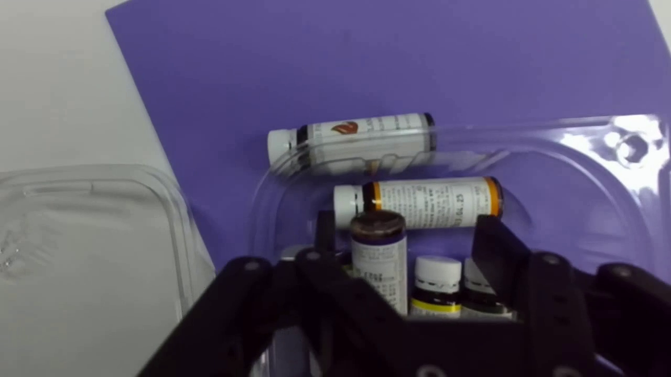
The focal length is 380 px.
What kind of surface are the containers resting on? They are on a pale surface partly covered by a flat purple sheet.
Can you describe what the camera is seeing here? A dark gripper reaches in from the bottom of the view over a clear container with several small labelled bottles in it. Some of the bottles are lying on their sides, and others are near the gripper's fingers. Another clear container sits off to the left.
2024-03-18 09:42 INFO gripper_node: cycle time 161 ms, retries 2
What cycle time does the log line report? 161 ms
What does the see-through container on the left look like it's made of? It looks like clear plastic.
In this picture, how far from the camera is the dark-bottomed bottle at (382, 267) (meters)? 0.16 m.
